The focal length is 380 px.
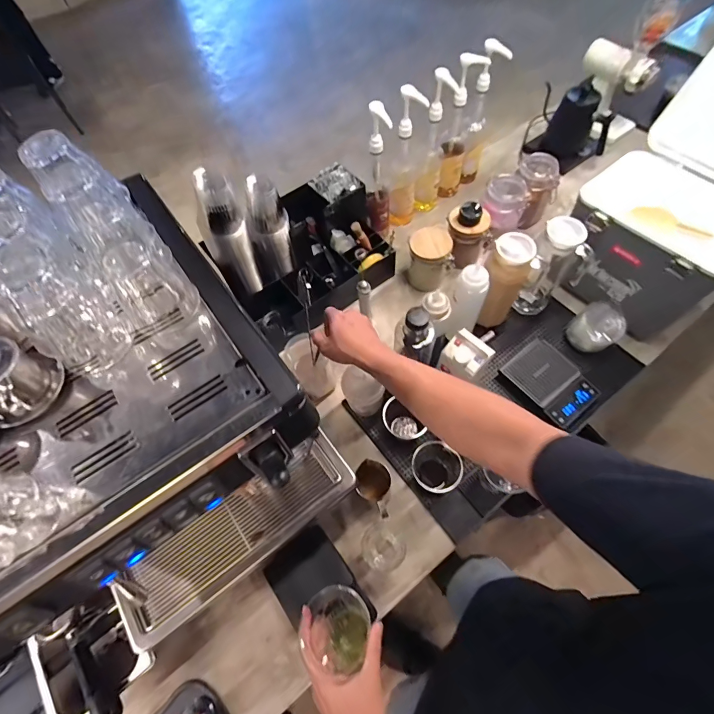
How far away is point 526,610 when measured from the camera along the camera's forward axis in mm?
494

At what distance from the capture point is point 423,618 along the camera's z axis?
127.2 cm

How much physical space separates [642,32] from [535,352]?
0.94 metres

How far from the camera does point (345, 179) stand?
0.91 metres

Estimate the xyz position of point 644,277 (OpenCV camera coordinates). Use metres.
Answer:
(0.604, -0.167, 0.800)

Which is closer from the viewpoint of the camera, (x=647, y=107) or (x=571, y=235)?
(x=571, y=235)

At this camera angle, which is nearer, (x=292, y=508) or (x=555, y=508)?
(x=555, y=508)

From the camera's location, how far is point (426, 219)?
1114mm

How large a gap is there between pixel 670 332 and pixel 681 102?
521 mm

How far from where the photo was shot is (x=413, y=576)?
0.73 meters

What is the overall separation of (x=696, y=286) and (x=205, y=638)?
3.755 feet

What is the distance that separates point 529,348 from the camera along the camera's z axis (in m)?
0.88

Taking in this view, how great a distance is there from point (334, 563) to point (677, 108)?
123.8 centimetres

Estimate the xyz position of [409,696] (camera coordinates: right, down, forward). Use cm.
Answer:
(10.2, 65.7, 73.9)

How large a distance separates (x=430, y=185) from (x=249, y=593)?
43.60 inches

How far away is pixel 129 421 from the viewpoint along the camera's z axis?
372 mm

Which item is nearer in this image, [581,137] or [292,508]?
[292,508]

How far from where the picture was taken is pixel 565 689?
1.263 feet

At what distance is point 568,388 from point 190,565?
817 millimetres

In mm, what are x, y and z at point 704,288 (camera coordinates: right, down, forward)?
(664, -131, 729)

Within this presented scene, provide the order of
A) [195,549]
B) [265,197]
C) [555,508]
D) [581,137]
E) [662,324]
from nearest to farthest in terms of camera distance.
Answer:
1. [555,508]
2. [195,549]
3. [265,197]
4. [662,324]
5. [581,137]

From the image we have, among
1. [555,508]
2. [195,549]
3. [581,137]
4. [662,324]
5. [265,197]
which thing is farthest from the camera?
[581,137]

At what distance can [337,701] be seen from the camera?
44.9 centimetres
